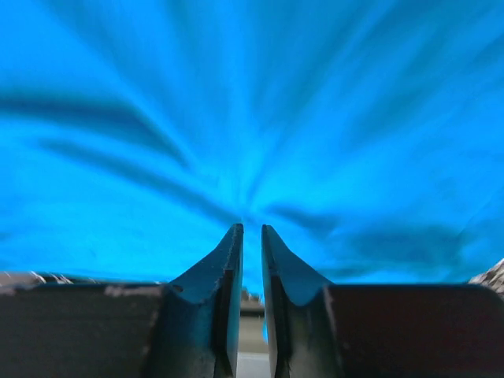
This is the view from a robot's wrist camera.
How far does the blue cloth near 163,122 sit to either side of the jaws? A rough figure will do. 5 cm left
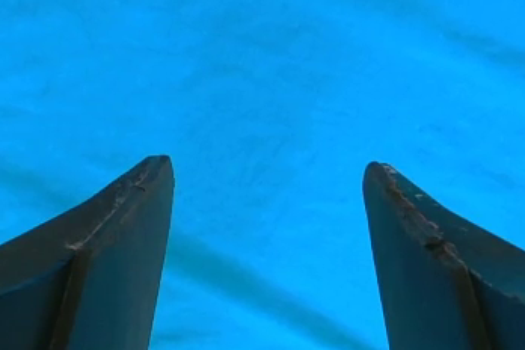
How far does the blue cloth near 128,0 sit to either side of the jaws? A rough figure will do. 6 cm left
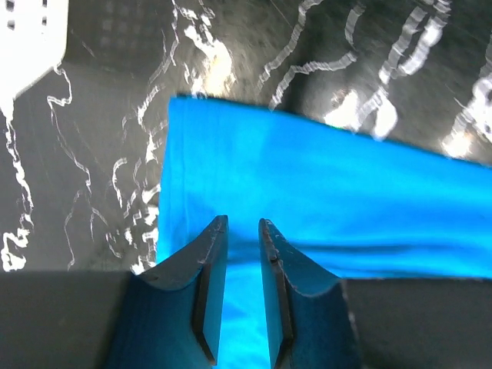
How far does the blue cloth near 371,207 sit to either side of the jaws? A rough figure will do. 8 cm right
